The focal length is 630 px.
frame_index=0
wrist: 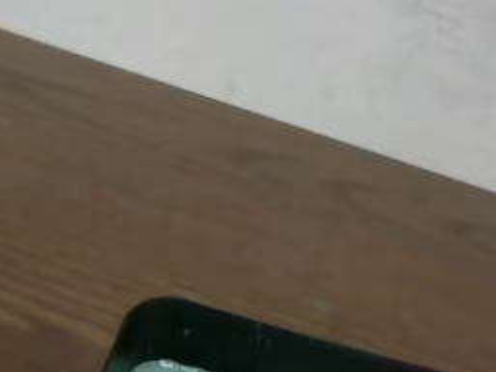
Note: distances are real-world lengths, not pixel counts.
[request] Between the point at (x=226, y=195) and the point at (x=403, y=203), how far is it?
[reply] 16.7 centimeters
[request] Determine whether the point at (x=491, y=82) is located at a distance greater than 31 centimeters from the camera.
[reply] Yes
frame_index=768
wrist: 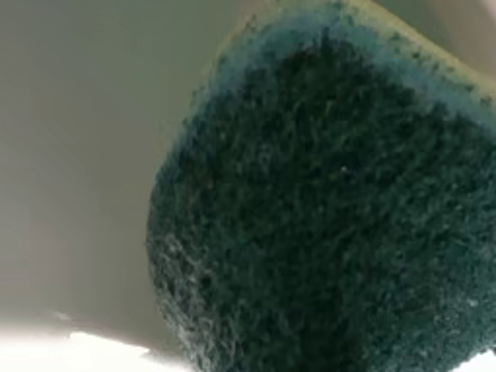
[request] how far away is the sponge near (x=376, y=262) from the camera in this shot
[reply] 7.3 centimeters
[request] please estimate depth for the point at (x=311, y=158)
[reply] 7.2 centimeters
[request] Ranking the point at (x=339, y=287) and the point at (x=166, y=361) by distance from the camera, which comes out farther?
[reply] The point at (x=166, y=361)
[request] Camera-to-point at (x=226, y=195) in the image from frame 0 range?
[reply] 47.2 centimeters
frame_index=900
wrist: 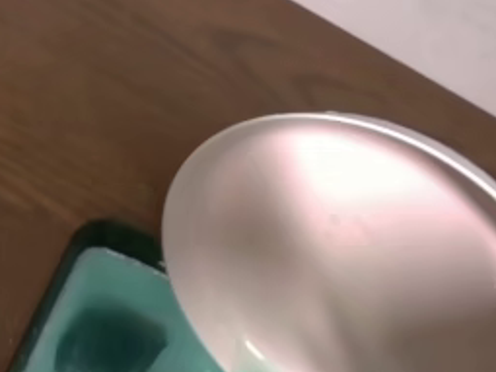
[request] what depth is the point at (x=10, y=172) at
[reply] 48.3 centimeters
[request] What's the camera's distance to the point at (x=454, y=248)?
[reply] 22.6 centimeters
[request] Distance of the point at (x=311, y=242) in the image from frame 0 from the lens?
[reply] 45.2 centimeters
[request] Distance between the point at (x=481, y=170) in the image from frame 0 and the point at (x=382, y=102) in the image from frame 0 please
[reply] 12.2 centimeters
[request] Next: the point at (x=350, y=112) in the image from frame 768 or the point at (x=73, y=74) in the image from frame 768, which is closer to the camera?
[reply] The point at (x=350, y=112) in the image from frame 768
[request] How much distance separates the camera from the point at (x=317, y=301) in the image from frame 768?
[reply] 7.3 centimeters
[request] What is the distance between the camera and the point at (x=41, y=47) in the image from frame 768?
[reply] 8.9 centimeters
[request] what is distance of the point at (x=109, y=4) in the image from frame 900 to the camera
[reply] 59.4 centimeters
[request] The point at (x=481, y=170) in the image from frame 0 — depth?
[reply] 61.3 centimeters
